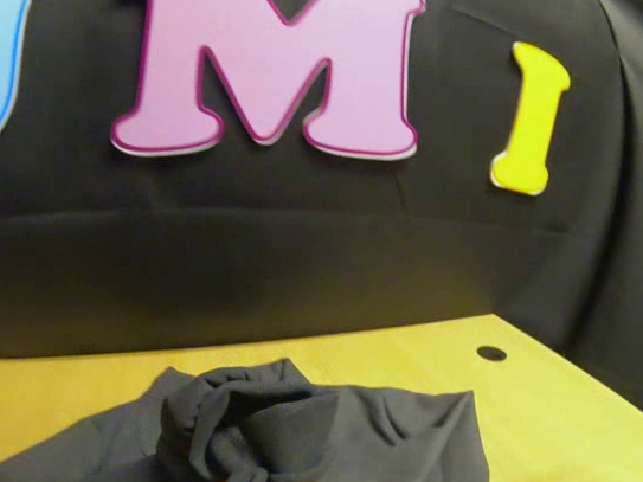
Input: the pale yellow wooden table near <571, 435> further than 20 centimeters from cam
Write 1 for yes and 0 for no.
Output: 1
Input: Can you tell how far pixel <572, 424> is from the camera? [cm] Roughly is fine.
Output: Roughly 36 centimeters from the viewpoint.
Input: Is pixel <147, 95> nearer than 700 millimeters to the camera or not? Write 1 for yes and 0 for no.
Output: 1
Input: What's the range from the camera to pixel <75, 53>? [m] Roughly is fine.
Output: That's 0.29 meters.
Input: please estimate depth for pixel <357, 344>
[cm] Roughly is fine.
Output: Close to 54 centimeters.
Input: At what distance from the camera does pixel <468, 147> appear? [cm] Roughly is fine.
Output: The camera is 48 centimeters from pixel <468, 147>.
